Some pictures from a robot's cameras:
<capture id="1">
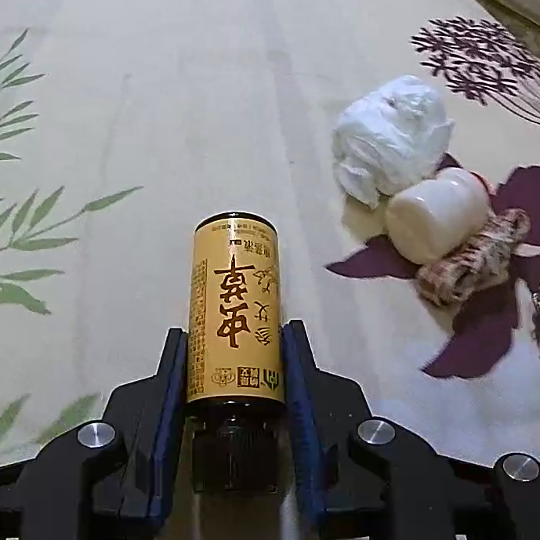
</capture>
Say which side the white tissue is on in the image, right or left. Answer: Right
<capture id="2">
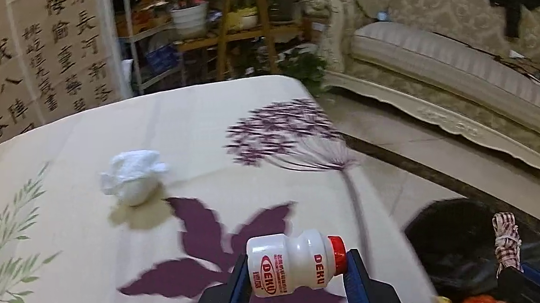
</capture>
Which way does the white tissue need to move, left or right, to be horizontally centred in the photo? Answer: Right
